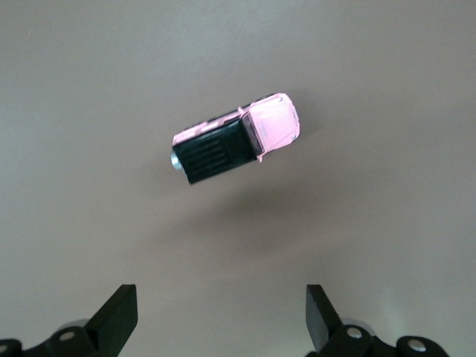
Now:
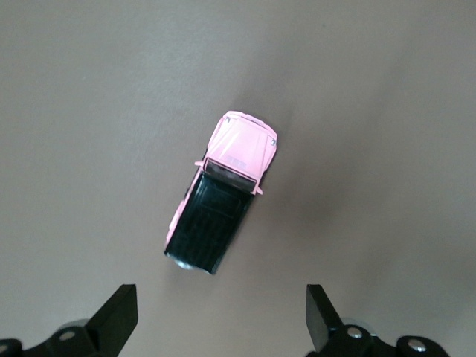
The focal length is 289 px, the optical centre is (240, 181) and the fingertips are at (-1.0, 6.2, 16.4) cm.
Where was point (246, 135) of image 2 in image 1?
[283, 119]
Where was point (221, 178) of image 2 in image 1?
[247, 131]
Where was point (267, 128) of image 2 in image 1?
[297, 125]
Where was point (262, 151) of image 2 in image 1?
[283, 137]
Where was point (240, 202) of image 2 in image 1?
[246, 156]
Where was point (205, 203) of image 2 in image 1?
[225, 138]
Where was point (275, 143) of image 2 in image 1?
[294, 138]
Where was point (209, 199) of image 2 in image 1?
[229, 138]
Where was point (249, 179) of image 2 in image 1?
[261, 147]
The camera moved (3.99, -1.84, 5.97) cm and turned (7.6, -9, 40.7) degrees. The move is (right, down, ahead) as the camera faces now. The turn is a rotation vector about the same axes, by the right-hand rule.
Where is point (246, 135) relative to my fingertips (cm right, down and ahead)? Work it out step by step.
In image 1: (283, 119)
Lens distortion: small
Without the rotation = (283, 119) rotated by (-7.6, 9, -40.7) degrees = (287, 126)
Parallax in x = 287 - 246 = 41 px
Pixels from centre = 287 - 240 = 47 px
Depth = (focal length * move right - pixels from centre * move ahead) / parallax = (289 * 3.99 - 47 * 5.97) / 41 = (1153.11 - 280.59) / 41 = 872.52 / 41 = 21.3 cm
Right of the camera = (x - centre x) * depth / focal length = (246 - 240) * 21.3 / 289 = 0.4 cm
Down from the camera = (y - centre y) * depth / focal length = (135 - 181) * 21.3 / 289 = -3.4 cm
Offset = (right, down, depth) - fingertips = (0.4, -3.4, 21.3) - (-1.0, 6.2, 16.4) = (1.4, -9.6, 4.9) cm
Between the fingers? no
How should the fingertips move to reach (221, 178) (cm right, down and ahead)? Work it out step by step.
In image 1: (247, 131)
Lens distortion: small
Without the rotation = (247, 131) rotated by (-7.6, 9, -40.7) degrees = (268, 159)
Parallax in x = 268 - 221 = 47 px
Pixels from centre = 268 - 240 = 28 px
Depth = (focal length * move right - pixels from centre * move ahead) / parallax = (289 * 3.99 - 28 * 5.97) / 47 = (1153.11 - 167.16) / 47 = 985.95 / 47 = 21.0 cm
Right of the camera = (x - centre x) * depth / focal length = (221 - 240) * 21.0 / 289 = -1.4 cm
Down from the camera = (y - centre y) * depth / focal length = (178 - 181) * 21.0 / 289 = -0.2 cm
Offset = (right, down, depth) - fingertips = (-1.4, -0.2, 21.0) - (-1.0, 6.2, 16.4) = (-0.4, -6.4, 4.6) cm
Between the fingers? no
